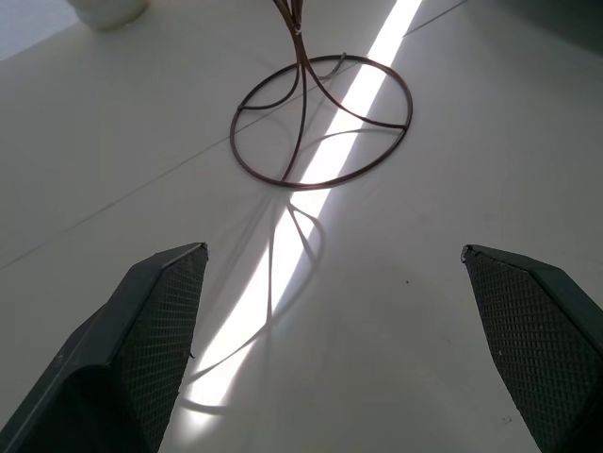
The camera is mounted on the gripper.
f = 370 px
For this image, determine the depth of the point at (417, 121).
11.8 inches or so.
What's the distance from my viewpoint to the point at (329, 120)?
It's about 12.7 inches away.
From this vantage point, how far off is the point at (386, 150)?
It's 11.5 inches away.
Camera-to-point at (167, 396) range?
Around 2.8 inches.
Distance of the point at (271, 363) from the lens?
8.8 inches or so.
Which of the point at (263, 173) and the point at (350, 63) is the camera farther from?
The point at (350, 63) sits farther back.
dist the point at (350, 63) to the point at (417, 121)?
Around 4.1 inches, point to point.
